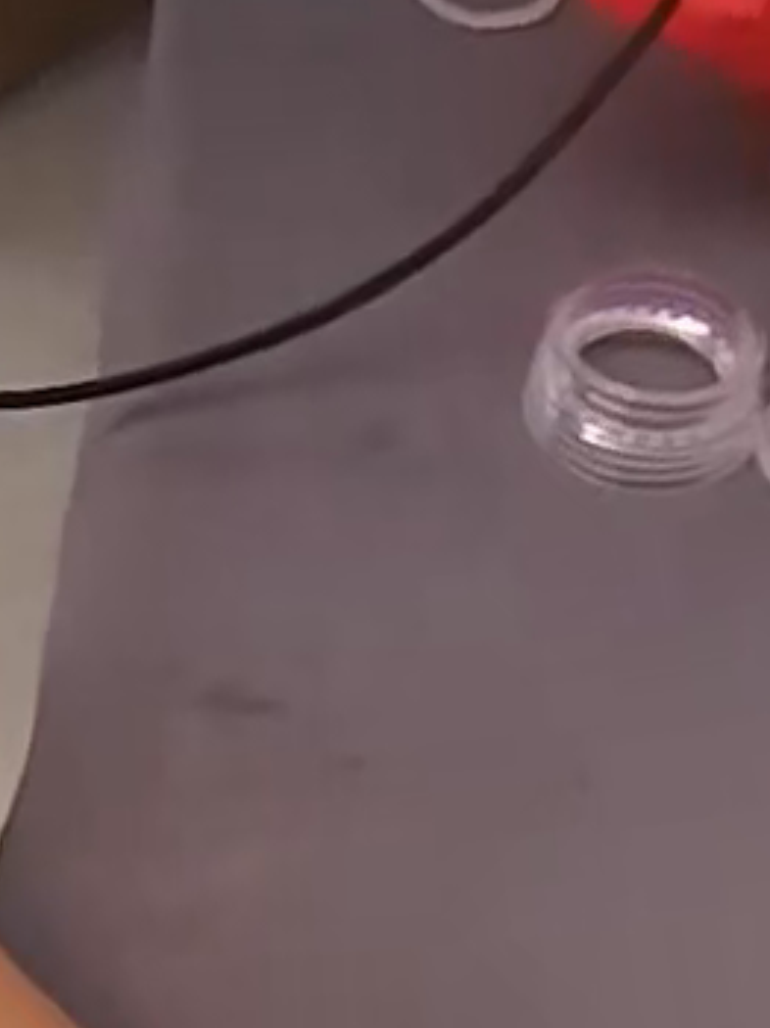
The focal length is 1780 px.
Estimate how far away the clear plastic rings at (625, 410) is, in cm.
52.8
